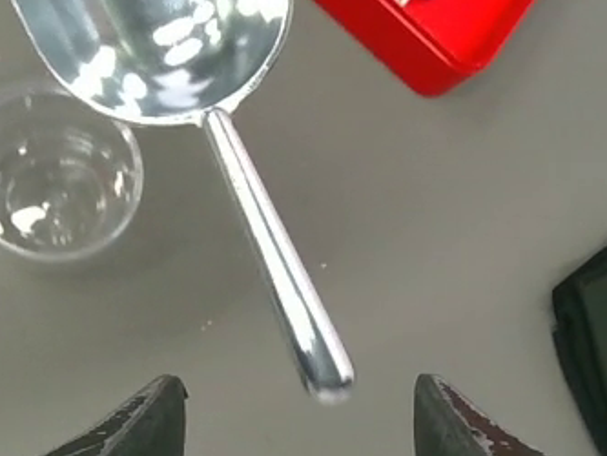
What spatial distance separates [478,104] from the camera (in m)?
0.52

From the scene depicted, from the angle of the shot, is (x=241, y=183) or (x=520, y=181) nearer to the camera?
(x=241, y=183)

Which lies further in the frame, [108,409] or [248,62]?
[108,409]

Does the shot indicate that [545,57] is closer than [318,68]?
No

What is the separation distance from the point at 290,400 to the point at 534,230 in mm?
221

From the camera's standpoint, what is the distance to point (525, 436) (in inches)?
19.67

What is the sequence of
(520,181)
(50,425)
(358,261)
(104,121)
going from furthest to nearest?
(520,181), (358,261), (104,121), (50,425)

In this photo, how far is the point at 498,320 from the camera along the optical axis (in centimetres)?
50.6

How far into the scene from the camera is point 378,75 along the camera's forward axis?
50.3cm

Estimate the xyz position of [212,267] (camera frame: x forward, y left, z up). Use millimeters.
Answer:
(451, 57, -25)

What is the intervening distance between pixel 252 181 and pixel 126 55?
4.4 cm

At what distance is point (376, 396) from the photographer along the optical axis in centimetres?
47.1

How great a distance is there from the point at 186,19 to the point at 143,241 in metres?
0.29

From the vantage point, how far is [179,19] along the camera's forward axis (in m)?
0.17

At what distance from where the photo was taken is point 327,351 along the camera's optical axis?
140 mm

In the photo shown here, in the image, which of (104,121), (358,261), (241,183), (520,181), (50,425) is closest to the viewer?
(241,183)

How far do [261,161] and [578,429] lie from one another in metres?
0.30

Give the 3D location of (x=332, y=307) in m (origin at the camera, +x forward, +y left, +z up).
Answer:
(0.471, -0.019, -0.053)

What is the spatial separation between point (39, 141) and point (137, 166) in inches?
4.29

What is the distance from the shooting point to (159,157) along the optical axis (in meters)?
0.45

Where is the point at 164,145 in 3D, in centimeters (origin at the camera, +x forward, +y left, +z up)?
(45.3, 8.6, 5.1)

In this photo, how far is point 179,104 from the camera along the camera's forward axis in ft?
0.51

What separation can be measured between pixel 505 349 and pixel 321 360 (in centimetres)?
39.6
